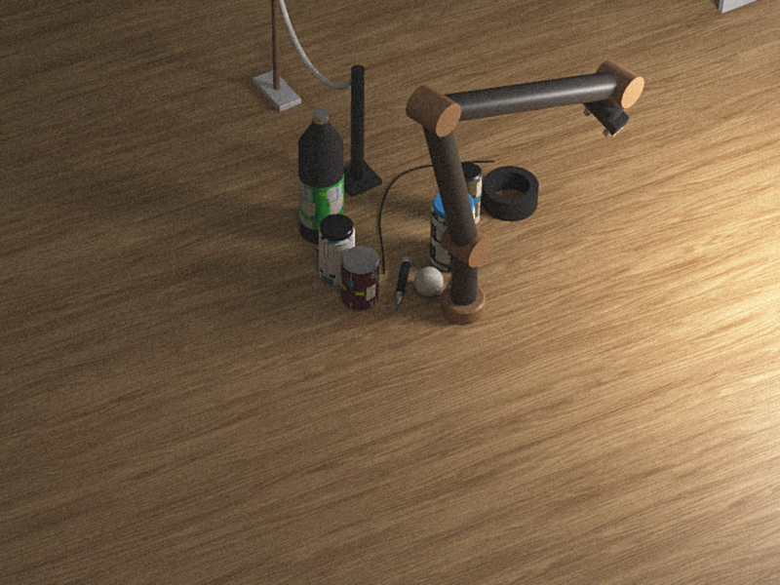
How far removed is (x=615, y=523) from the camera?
4.415 metres

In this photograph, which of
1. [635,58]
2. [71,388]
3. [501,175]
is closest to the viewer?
[71,388]

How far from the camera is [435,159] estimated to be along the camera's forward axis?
438.7 centimetres

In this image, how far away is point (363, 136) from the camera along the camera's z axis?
492.5cm

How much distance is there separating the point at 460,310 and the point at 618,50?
890 millimetres

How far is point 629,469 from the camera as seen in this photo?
4503 millimetres

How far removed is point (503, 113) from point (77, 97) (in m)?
1.179

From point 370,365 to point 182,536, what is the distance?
0.531 metres

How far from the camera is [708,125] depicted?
16.917 feet

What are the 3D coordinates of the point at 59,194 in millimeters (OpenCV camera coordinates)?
(-667, -198, 4983)

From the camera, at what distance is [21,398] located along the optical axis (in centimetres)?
460.1

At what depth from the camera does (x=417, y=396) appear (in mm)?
4619

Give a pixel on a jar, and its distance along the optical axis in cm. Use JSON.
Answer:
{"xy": [333, 246], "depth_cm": 473.2}

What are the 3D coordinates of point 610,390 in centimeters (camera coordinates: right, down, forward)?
(41.5, 18.4, 463.6)

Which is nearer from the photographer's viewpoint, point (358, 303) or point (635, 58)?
point (358, 303)

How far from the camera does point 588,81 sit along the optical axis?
4.498 m

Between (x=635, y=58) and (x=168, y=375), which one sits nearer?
(x=168, y=375)

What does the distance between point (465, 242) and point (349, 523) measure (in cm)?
58.3
